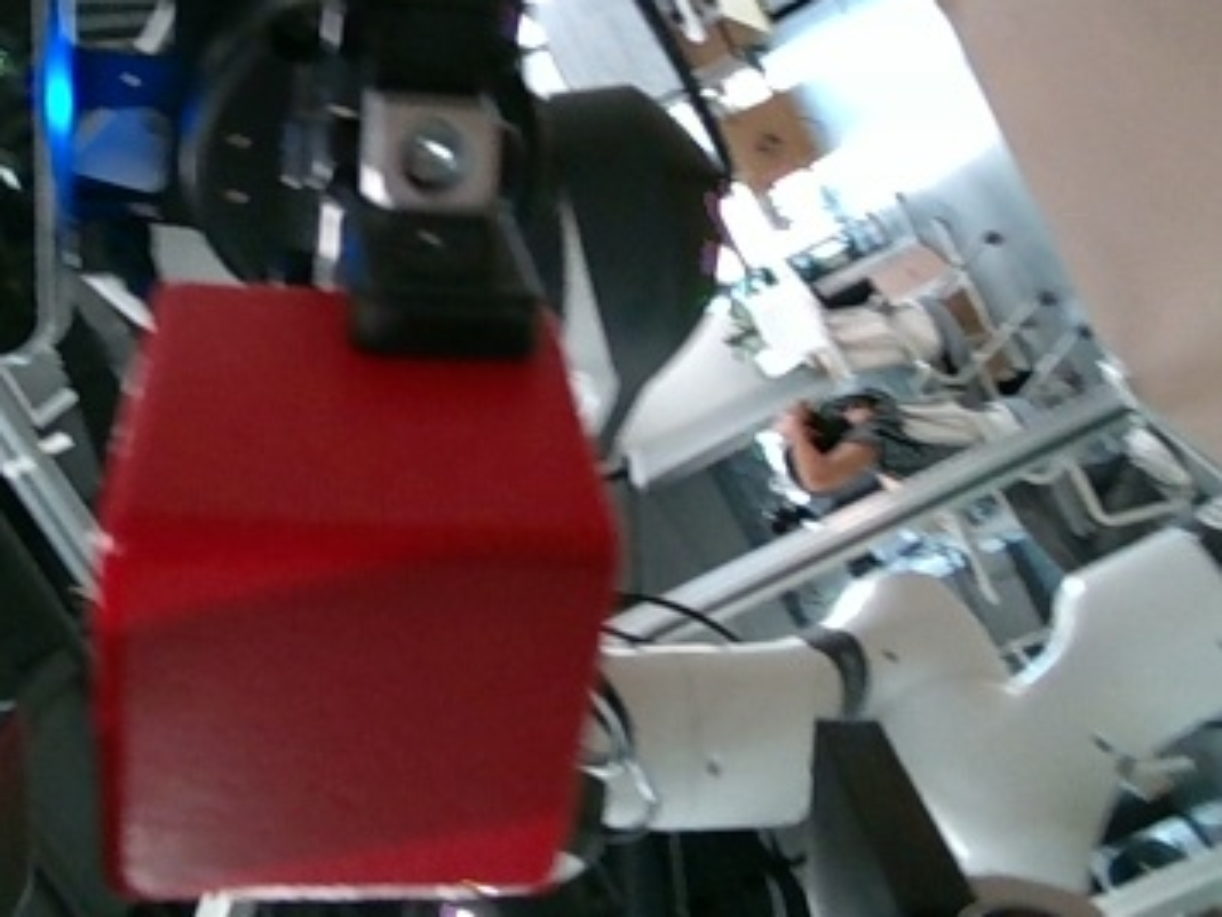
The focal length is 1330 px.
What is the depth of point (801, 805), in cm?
89.6
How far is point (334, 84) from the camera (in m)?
0.220
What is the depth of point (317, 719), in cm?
15.0
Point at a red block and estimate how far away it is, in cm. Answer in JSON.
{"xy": [362, 551], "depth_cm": 14.2}
